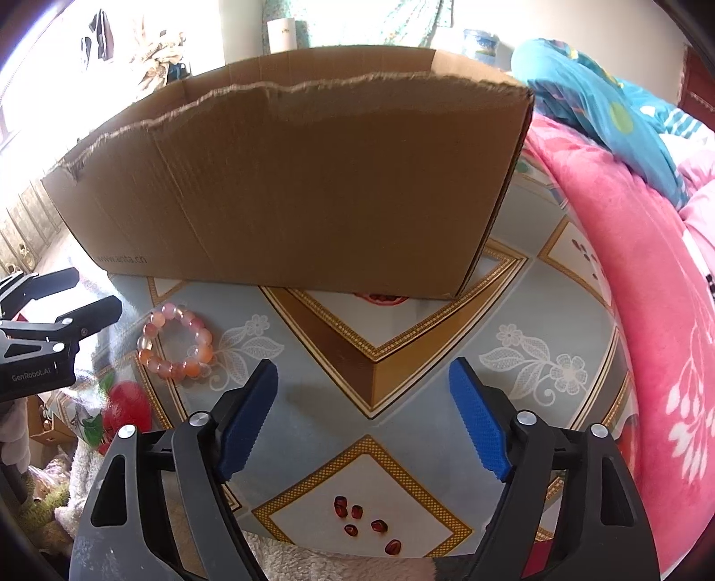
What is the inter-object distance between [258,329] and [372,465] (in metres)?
0.099

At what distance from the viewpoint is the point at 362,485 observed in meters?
0.103

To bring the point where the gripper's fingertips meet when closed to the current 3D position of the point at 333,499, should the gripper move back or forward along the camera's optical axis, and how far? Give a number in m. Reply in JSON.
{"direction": "back", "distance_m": 0.030}

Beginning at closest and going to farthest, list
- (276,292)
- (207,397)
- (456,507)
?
1. (456,507)
2. (207,397)
3. (276,292)

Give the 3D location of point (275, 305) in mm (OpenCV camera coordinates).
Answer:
(-55, 7, 163)

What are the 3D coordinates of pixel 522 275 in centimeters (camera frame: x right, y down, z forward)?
(10.7, -1.3, 16.6)

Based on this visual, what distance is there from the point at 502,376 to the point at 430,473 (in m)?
0.063

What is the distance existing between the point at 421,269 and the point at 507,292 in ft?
0.215

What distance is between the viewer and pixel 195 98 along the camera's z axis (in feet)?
0.681

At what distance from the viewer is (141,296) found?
168mm

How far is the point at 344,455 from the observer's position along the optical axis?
112 millimetres

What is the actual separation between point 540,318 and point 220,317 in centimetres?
20.3

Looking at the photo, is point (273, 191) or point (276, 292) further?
point (276, 292)

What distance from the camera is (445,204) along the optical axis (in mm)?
104

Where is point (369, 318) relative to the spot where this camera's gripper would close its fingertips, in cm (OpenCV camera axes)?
(0.1, -2.3, 2.6)

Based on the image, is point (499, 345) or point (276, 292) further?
point (276, 292)

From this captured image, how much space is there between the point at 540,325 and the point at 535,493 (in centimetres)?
12.4

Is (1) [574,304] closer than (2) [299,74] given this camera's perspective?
Yes

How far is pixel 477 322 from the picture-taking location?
0.489 feet

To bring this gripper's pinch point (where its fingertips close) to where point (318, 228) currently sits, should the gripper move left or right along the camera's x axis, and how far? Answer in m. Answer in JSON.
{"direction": "left", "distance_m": 0.022}

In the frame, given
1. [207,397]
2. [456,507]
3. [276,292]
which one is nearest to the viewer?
[456,507]

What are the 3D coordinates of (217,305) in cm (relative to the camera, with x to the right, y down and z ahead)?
(-9.8, 0.7, 16.4)

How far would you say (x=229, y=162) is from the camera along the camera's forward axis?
0.296ft

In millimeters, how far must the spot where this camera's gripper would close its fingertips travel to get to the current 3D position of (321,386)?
26

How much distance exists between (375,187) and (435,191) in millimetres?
23

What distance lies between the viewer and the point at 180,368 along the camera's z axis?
0.133 metres

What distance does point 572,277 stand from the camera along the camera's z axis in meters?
0.164
